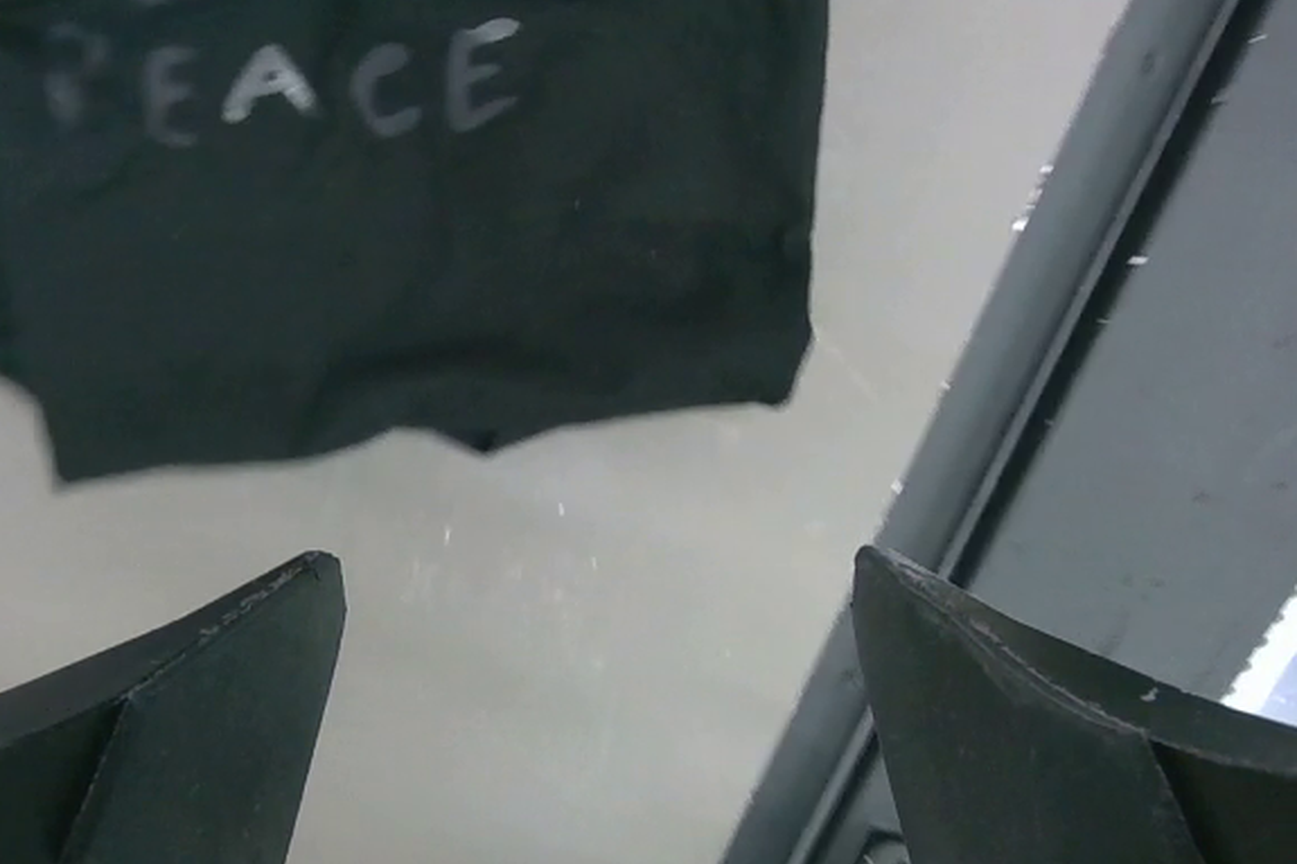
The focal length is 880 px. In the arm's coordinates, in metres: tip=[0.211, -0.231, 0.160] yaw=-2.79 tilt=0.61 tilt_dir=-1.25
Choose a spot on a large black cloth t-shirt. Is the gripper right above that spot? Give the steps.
Large black cloth t-shirt: pixel (477, 188)
Spot straight below the gripper: (588, 426)
Gap right in the image: about -0.030 m
Gap up in the image: about 0.066 m
Image right, in the arm's axes = (cos(yaw), sin(yaw)) = (cos(-2.79), sin(-2.79)) = (-0.939, -0.344)
Image up, in the arm's axes = (-sin(yaw), cos(yaw)) = (0.344, -0.939)
Move = gap right * image right + gap up * image up = -0.030 * (-0.939, -0.344) + 0.066 * (0.344, -0.939) = (0.051, -0.052) m
Goal = tip + move = (0.211, -0.231) + (0.051, -0.052) = (0.262, -0.283) m
Distance to move = sqrt(0.051^2 + (-0.052)^2) = 0.073 m
Lined up (within 0.02 m)? 0.073 >= 0.02, so no
